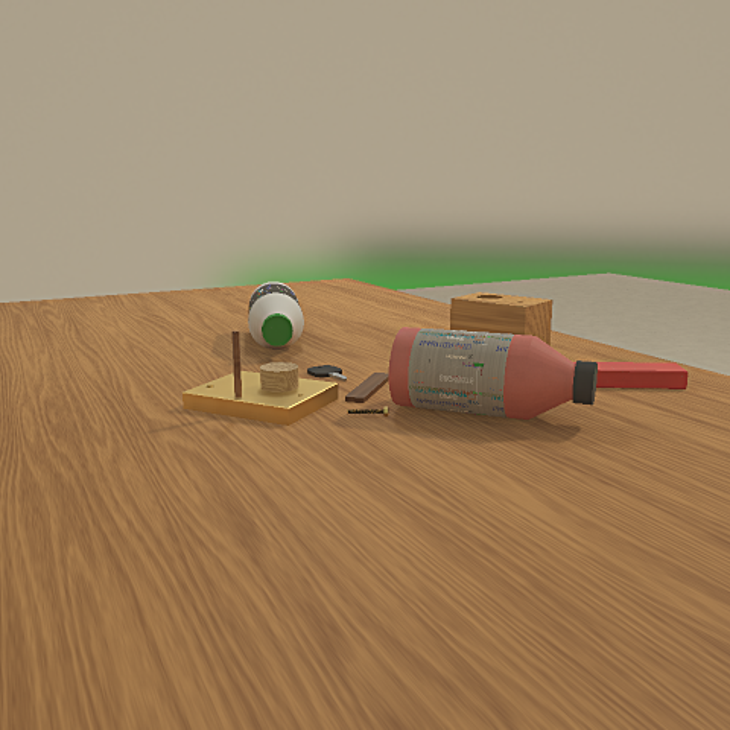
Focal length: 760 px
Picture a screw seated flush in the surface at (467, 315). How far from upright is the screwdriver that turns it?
90°.
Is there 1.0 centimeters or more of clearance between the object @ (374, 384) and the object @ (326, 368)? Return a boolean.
True
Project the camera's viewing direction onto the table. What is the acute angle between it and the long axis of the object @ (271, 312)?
8°.
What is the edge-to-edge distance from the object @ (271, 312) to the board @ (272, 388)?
9.3 centimeters.
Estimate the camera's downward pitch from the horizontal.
14°.
